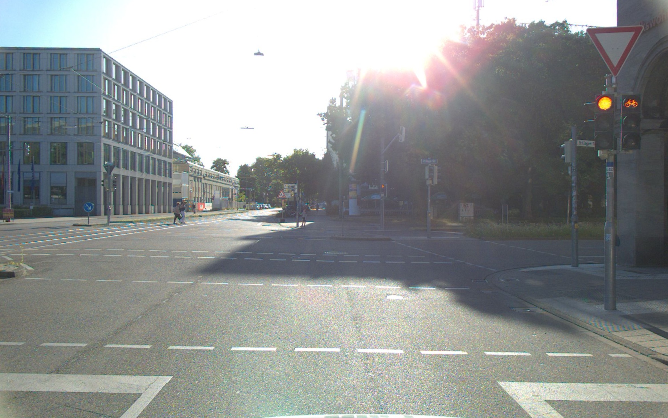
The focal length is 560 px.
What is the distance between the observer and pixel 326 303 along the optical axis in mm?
9253

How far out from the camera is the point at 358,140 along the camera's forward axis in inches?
1825

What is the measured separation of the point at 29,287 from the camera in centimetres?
1020

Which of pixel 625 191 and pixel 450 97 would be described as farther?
pixel 450 97

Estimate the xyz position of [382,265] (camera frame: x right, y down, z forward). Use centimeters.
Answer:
(120, 156, 1544)

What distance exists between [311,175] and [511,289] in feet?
209

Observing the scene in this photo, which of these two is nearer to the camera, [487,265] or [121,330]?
[121,330]

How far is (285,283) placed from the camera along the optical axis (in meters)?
11.4

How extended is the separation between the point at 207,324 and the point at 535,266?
34.2 feet

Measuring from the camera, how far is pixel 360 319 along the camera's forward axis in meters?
8.22

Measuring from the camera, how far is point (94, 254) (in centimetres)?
1652

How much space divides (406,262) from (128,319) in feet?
32.8

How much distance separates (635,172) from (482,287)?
5453 mm

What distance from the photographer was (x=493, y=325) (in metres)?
7.76

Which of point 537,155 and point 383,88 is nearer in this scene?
point 537,155

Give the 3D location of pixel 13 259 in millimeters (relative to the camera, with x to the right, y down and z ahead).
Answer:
(-8776, 1373, 15123)

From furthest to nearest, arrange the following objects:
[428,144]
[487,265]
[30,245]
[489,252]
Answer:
[428,144] > [30,245] > [489,252] > [487,265]

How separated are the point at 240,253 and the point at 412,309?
1014 cm

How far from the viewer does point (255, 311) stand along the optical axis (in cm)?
846

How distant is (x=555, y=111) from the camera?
42.8 meters

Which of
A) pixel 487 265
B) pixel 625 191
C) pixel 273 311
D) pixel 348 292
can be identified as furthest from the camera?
pixel 487 265

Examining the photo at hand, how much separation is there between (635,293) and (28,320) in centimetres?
962

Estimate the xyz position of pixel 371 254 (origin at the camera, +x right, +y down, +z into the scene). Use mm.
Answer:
(1045, 1522, 18322)
